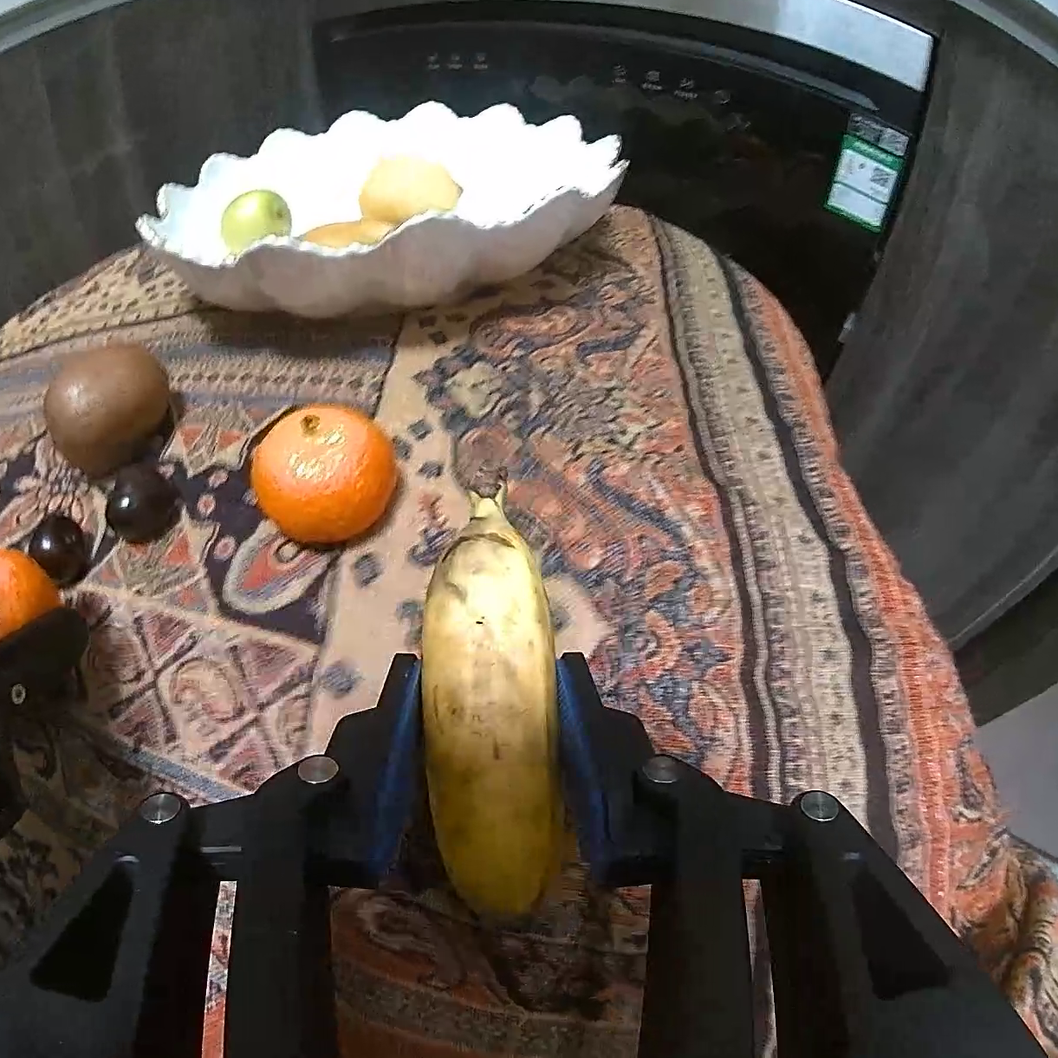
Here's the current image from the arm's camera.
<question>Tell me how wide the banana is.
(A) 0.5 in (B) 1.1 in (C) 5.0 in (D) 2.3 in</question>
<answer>B</answer>
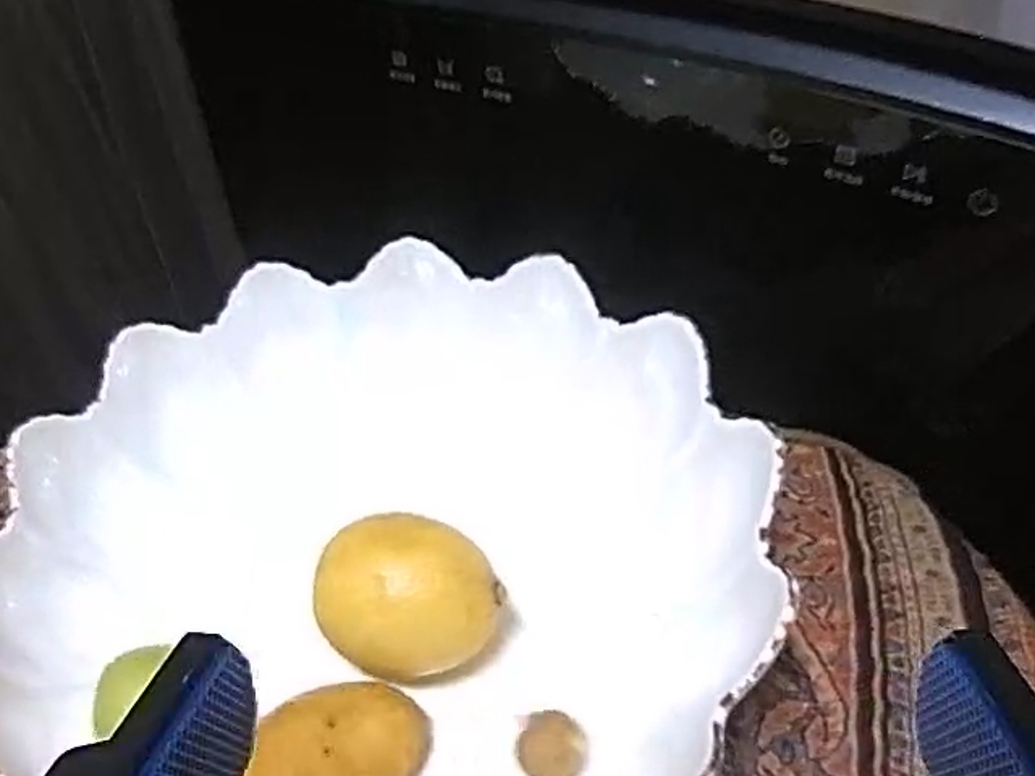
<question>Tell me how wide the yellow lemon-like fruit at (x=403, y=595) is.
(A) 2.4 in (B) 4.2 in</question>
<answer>A</answer>
